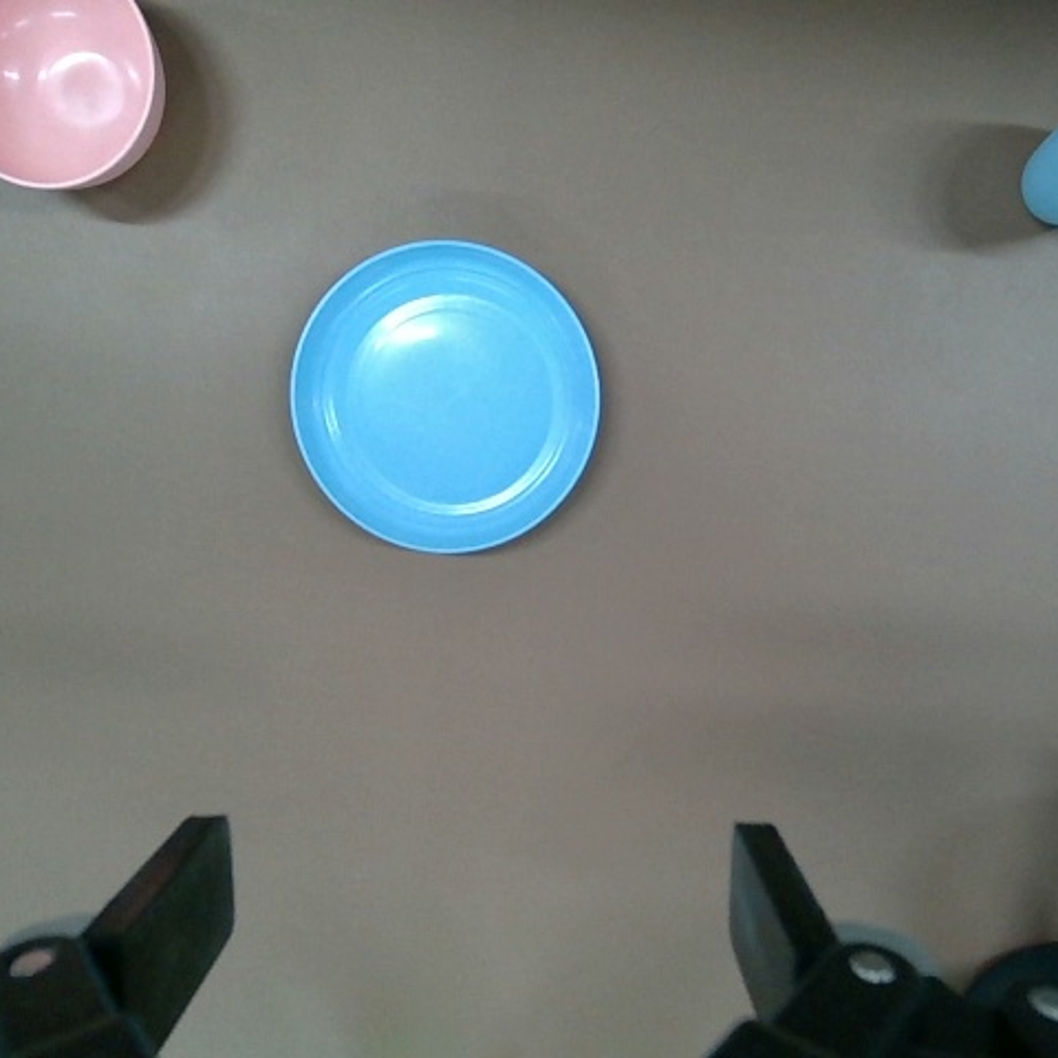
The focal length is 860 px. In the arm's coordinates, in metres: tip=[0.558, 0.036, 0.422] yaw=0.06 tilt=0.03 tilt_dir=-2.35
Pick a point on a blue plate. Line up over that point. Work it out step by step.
Blue plate: at (444, 380)
Where the gripper would land: (538, 535)
Error right in the picture ≈ -0.061 m
Error up in the picture ≈ 0.105 m
Picture right, in the arm's axes = (cos(yaw), sin(yaw)) = (cos(0.06), sin(0.06)) = (0.998, 0.060)
Picture up, in the arm's axes = (-sin(yaw), cos(yaw)) = (-0.060, 0.998)
Move = error right × picture right + error up × picture up = -0.061 × (0.998, 0.060) + 0.105 × (-0.060, 0.998) = (-0.067, 0.101) m
Target = tip + move = (0.558, 0.036) + (-0.067, 0.101) = (0.491, 0.137) m
Length of the move = √((-0.067)² + 0.101²) = 0.121 m
Already lined up (within 0.02 m)? 0.121 ≥ 0.02, so no
